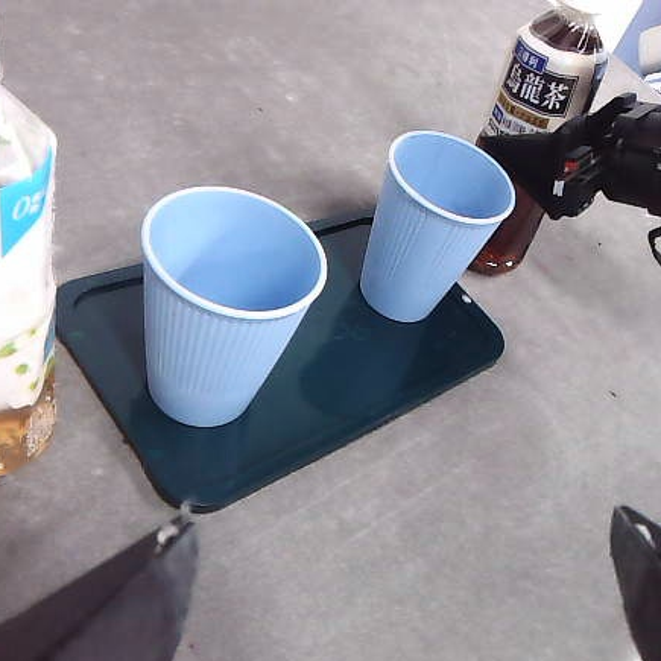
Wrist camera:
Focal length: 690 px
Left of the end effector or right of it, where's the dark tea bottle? right
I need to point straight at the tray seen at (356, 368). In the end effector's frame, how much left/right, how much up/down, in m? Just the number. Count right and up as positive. (-0.034, -0.086)
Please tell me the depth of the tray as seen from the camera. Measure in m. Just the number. 0.444
